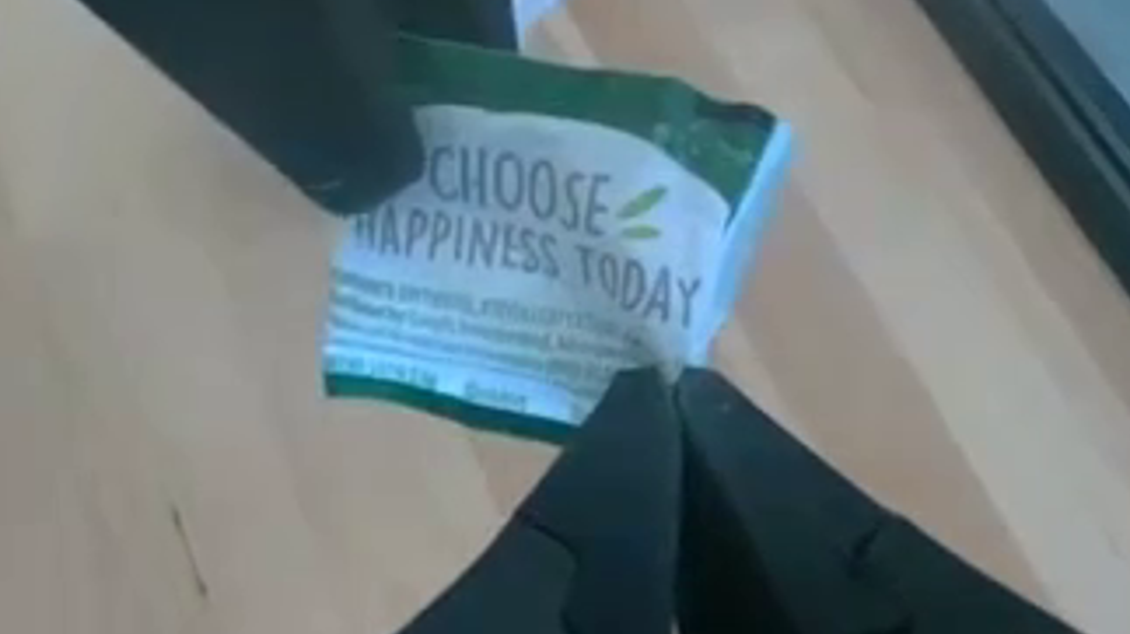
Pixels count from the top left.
how wide would u say the green-and-white Stevia packet is
A. 3.8 centimetres B. 8.2 centimetres C. 17.7 centimetres D. 37.9 centimetres

A

